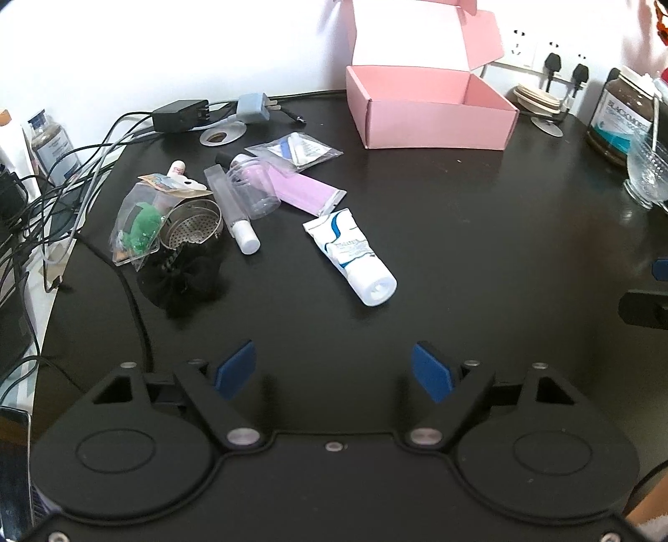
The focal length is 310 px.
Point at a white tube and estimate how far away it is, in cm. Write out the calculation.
Position in the image: (351, 257)
Opposite edges: (337, 268), (370, 246)
Size in pixels = √((370 − 337)² + (268 − 246)²) = 40 px
True size ≈ 2.7 cm
Distance from the camera = focal length × true size / size in pixels = 310 × 2.7 / 40 = 20.9 cm
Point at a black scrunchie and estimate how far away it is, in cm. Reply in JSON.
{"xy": [184, 279], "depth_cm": 19.2}
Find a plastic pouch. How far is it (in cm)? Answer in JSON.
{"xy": [294, 150], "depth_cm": 28.3}
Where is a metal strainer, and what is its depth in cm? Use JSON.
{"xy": [192, 223], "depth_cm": 23.0}
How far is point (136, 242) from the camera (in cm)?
20.4
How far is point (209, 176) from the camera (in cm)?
25.6
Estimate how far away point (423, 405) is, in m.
0.161
